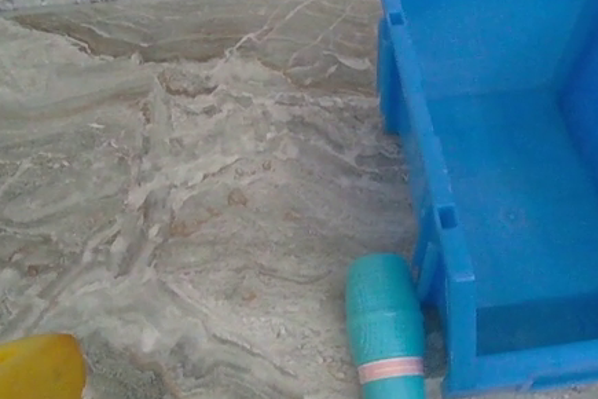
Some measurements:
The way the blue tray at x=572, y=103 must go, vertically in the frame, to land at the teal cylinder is down.
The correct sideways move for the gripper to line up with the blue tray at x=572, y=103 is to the right.
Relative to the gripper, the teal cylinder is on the right.
